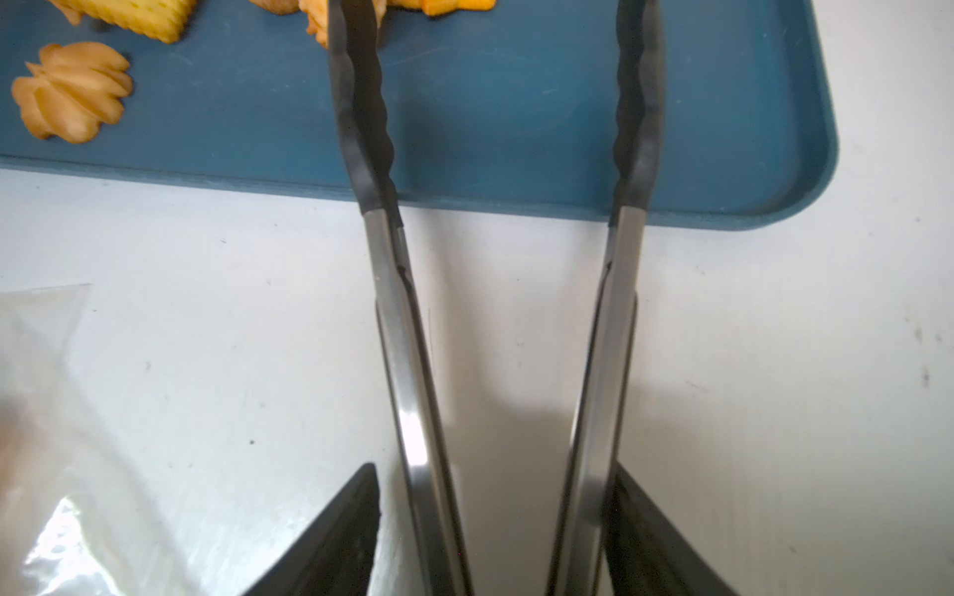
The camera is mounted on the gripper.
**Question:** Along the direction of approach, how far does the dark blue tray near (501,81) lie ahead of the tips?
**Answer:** 105 millimeters from the fingertips.

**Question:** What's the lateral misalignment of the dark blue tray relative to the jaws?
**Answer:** About 6 millimeters right, I think.

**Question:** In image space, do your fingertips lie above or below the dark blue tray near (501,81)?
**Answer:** The fingertips appear below the dark blue tray near (501,81) in the picture.

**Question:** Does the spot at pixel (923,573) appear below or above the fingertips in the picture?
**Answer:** The spot at pixel (923,573) appears below the fingertips in the picture.

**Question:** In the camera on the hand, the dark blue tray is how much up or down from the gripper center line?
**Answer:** Shift 100 millimeters up to line up.

